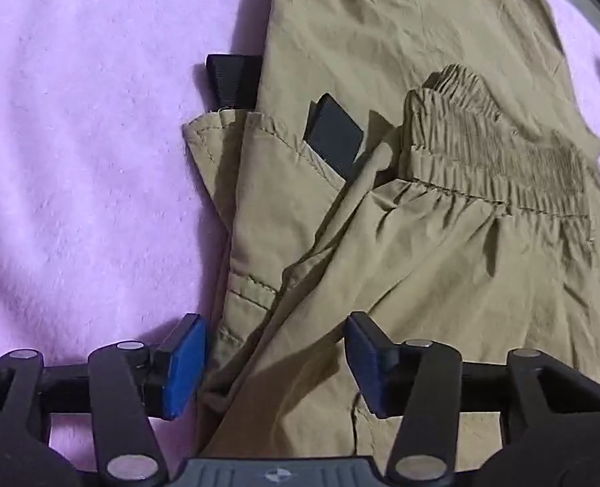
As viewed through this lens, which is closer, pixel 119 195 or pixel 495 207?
pixel 119 195

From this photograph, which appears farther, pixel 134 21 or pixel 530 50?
pixel 530 50

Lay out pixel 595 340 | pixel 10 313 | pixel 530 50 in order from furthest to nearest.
pixel 530 50, pixel 595 340, pixel 10 313

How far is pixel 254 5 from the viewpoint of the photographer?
0.722ft

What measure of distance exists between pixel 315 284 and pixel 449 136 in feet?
0.342

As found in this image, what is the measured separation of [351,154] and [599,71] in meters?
0.447

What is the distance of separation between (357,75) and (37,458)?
0.658ft

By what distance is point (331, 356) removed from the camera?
0.157 m

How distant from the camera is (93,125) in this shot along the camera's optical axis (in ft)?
0.530

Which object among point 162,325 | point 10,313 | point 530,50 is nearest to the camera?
point 10,313

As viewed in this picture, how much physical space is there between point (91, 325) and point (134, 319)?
1.4 cm

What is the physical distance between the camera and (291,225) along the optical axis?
0.570 ft

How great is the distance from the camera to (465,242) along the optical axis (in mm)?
206

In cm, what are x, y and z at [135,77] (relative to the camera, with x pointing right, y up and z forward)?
(-6.4, 6.4, 17.6)

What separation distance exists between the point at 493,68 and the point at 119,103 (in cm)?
23.3

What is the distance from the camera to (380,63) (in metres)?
0.226

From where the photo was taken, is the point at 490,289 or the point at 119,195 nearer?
the point at 119,195

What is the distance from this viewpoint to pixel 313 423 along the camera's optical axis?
5.90 inches

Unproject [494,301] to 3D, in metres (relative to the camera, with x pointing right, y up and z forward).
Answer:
(0.083, -0.026, 0.200)

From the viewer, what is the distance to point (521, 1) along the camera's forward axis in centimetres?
35.8

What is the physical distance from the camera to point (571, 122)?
32.0 cm

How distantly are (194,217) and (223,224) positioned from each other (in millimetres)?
11

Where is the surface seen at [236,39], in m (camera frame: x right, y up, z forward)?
(-0.028, 0.092, 0.207)
